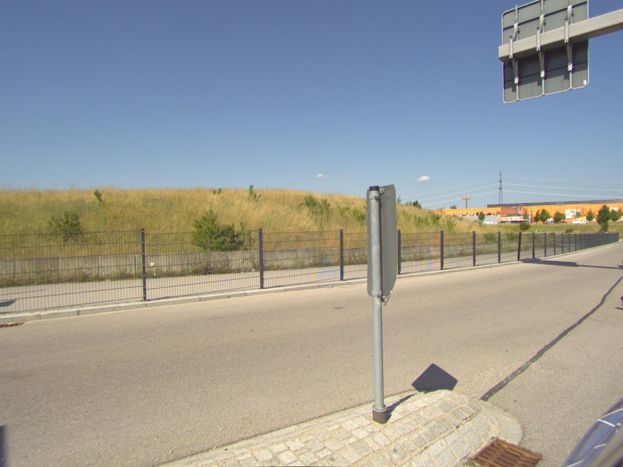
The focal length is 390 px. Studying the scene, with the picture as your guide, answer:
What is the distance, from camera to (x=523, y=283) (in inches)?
433

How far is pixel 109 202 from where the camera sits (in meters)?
20.9

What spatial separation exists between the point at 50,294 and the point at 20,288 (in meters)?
1.63

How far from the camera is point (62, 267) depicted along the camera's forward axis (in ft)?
35.3

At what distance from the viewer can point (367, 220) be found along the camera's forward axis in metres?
29.1

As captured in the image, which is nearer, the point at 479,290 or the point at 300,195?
the point at 479,290

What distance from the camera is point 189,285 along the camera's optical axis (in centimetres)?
988

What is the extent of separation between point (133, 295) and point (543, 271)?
44.8ft

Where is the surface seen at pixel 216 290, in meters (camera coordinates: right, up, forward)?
(-2.22, -1.27, 8.94)

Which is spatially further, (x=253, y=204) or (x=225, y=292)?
(x=253, y=204)

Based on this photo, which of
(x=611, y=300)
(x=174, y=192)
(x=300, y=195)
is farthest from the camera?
(x=300, y=195)

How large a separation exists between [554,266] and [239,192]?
73.0ft

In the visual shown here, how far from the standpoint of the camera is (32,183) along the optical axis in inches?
891

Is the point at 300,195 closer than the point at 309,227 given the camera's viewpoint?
No

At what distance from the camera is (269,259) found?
14.4 meters

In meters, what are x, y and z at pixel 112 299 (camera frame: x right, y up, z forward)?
(-4.02, -1.28, 7.70)

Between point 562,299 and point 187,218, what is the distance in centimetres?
1711

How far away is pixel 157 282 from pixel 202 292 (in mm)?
2636

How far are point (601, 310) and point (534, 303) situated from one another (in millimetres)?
1083

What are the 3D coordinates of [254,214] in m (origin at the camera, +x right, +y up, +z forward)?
(-3.09, 0.99, 20.68)

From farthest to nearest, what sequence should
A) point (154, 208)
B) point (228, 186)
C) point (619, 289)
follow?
point (228, 186) → point (154, 208) → point (619, 289)

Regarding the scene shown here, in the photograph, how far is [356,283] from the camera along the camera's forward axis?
10256 mm

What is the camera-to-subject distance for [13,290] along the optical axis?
9.15 metres
